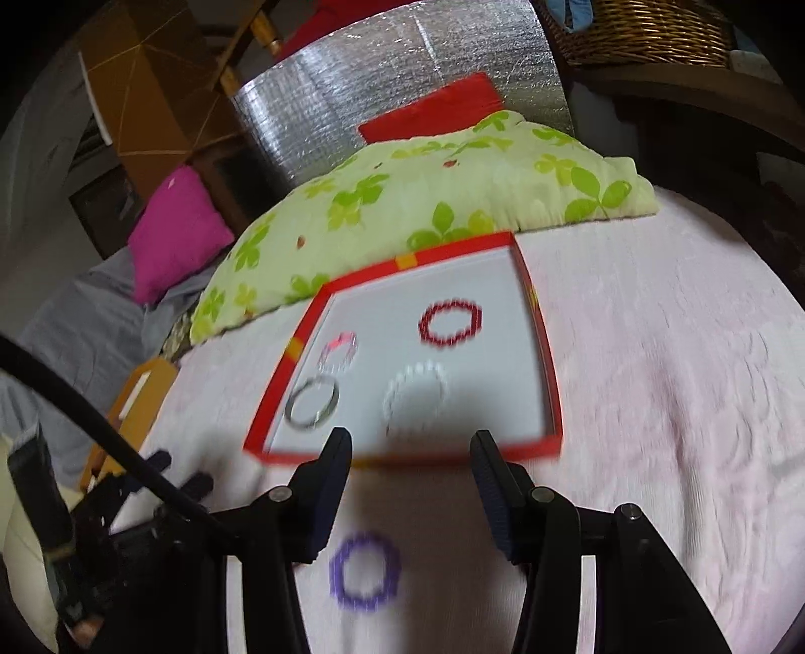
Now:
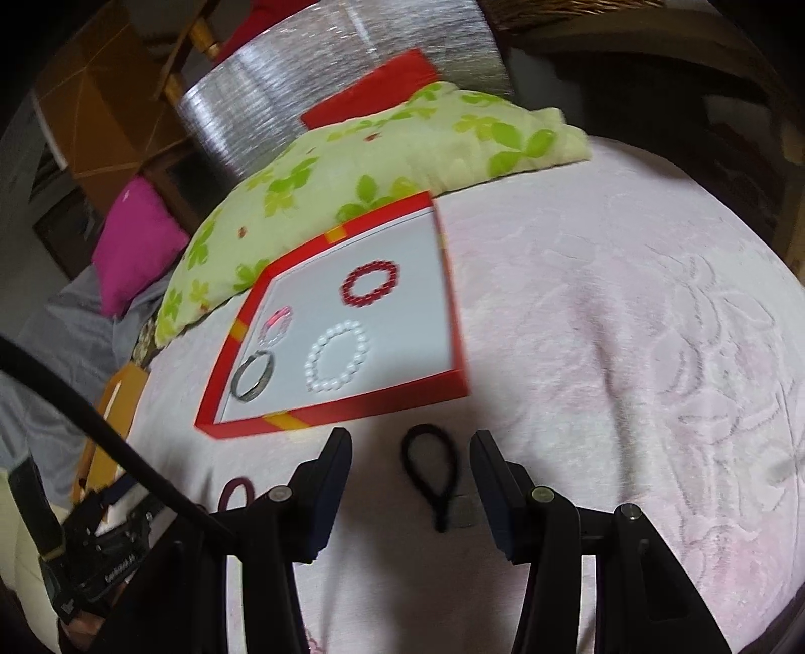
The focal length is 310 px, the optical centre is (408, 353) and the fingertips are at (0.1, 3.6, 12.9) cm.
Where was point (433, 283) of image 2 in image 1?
[520, 335]
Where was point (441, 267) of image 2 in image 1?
[529, 319]
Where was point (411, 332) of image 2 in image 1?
[500, 385]
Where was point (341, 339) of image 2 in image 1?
[423, 381]
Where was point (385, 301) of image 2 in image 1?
[470, 346]
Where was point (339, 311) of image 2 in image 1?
[417, 348]
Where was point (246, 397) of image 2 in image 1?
[304, 426]
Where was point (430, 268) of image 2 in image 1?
[517, 317]
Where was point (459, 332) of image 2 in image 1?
[556, 396]
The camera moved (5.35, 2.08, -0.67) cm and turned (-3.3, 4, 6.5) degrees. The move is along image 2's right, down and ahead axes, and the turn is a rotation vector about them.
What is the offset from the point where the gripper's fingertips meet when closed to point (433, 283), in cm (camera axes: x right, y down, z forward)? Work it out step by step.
Match in image 1: (520, 335)
Lens distortion: too large to triangulate
Estimated depth ≈ 26.9 cm
Right of the camera = (x − centre x) × depth ÷ focal length = (433 − 408) × 26.9 ÷ 310 = 2.2 cm
Down from the camera = (y − centre y) × depth ÷ focal length = (283 − 353) × 26.9 ÷ 310 = -6.1 cm
Offset = (right, down, depth) − fingertips = (2.2, -6.1, 26.9) − (0.1, 3.6, 12.9) = (2.1, -9.7, 14.0) cm
Between the fingers? no
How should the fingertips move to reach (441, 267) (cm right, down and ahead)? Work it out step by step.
Match in image 1: (529, 319)
Lens distortion: too large to triangulate
Estimated depth ≈ 27.9 cm
Right of the camera ≈ 3.1 cm
Down from the camera ≈ -8.0 cm
Offset = (right, down, depth) − fingertips = (3.1, -8.0, 27.9) − (0.1, 3.6, 12.9) = (3.0, -11.6, 15.0) cm
Between the fingers? no
